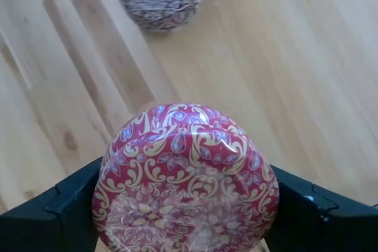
how far from the red patterned bowl at pixel column 185, row 178 are the gripper tips right now
[A] 4cm [B] 8cm
Answer: [A] 4cm
